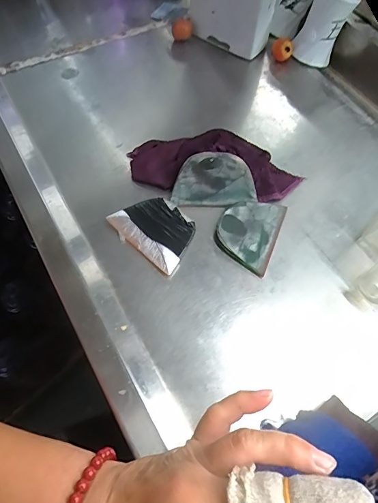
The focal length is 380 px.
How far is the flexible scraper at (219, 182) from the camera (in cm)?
39.5
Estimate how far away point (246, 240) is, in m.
0.375
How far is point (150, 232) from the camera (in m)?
0.373
